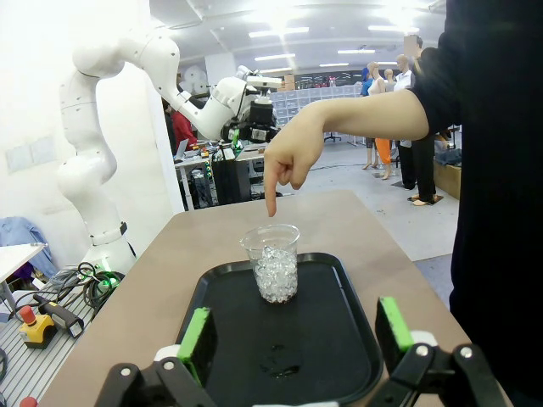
* **depth of the iced cup at x=275, y=264:** 0.43 m
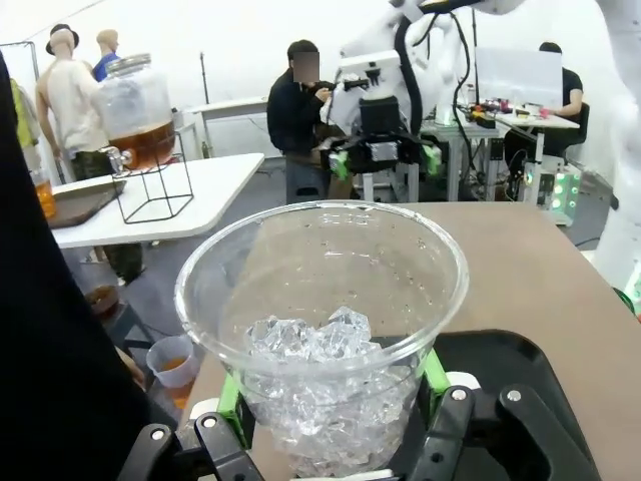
* **depth of the spot at pixel x=233, y=71:** 3.32 m
